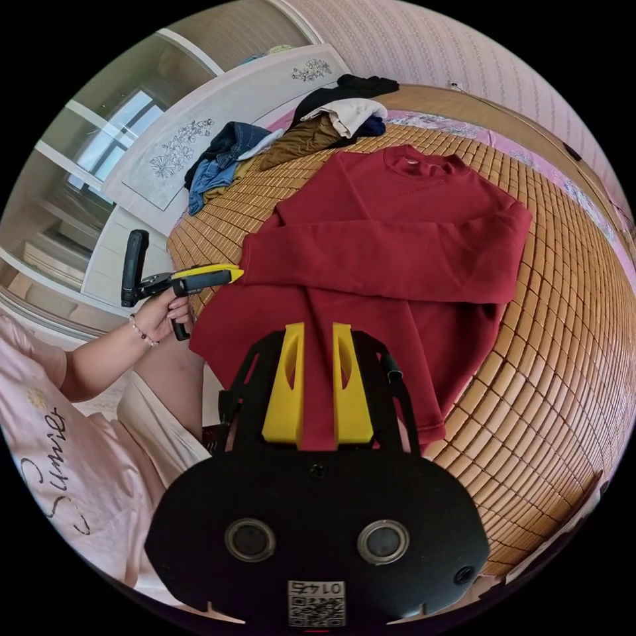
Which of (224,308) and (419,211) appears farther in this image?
(224,308)

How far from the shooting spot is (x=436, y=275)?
0.676ft

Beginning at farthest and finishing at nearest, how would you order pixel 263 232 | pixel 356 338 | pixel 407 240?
pixel 263 232
pixel 407 240
pixel 356 338

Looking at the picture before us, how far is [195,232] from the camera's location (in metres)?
0.568

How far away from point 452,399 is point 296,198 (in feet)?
1.359

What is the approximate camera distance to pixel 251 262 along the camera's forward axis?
0.324 metres

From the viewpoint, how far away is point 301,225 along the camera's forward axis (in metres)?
0.287

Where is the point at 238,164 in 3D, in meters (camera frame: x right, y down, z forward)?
(-0.318, -0.626, 0.530)

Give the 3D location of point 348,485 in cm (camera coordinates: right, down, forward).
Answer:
(0.8, 4.5, 4.0)

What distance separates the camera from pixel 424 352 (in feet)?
0.632

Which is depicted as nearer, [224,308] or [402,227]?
[402,227]

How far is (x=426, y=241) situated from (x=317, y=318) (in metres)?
0.191

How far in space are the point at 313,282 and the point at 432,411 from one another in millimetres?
226

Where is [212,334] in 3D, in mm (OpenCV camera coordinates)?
(-207, 21, 329)

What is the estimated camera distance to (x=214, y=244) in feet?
1.493

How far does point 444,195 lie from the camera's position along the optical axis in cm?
22.8

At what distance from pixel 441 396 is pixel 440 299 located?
0.114m

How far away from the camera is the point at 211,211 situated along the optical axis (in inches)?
22.08

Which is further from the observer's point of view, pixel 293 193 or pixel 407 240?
pixel 293 193

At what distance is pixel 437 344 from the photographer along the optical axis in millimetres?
190

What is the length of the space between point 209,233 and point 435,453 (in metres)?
0.743

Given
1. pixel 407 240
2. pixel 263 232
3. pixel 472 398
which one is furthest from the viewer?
pixel 263 232

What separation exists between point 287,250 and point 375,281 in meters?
0.154
